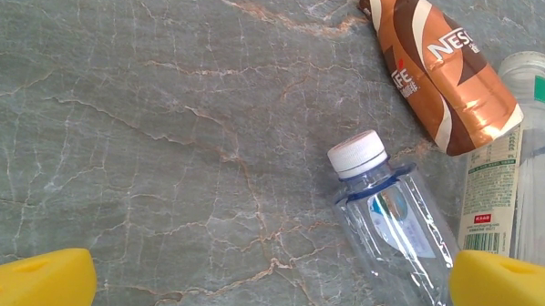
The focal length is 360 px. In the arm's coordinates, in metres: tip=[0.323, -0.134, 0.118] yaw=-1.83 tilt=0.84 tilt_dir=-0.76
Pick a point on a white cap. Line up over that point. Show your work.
White cap: at (358, 156)
Spot straight below the gripper: (177, 249)
Offset right in the image ≈ 0.090 m
Offset up in the image ≈ 0.049 m
Image right, in the arm's axes = (cos(yaw), sin(yaw)) = (cos(-1.83), sin(-1.83)) = (-0.256, -0.967)
Image up, in the arm's axes = (-sin(yaw), cos(yaw)) = (0.967, -0.256)
Move = offset right × image right + offset up × image up = 0.090 × (-0.256, -0.967) + 0.049 × (0.967, -0.256) = (0.024, -0.100) m
New position = tip + move = (0.323, -0.134) + (0.024, -0.100) = (0.347, -0.234) m
Length of the move = √(0.024² + (-0.100)²) = 0.103 m
Already lined up (within 0.02 m)? 0.103 ≥ 0.02, so no
